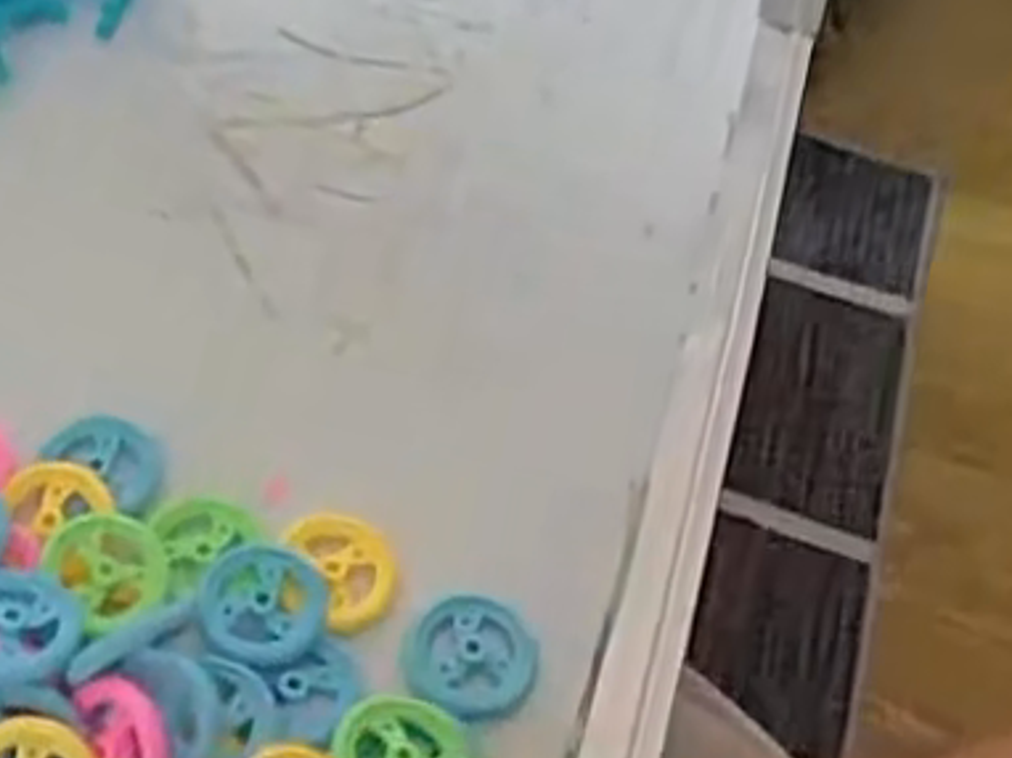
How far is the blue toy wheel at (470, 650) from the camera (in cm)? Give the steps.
Edge pixels: (401, 658), (539, 658)
Real size ≈ 3.1 cm
Apparent size = 539 - 401 = 138 px
Focal length ≈ 1510 px
Depth = focal length * real size / apparent size = 1510 * 3.1 / 138 = 33.9 cm
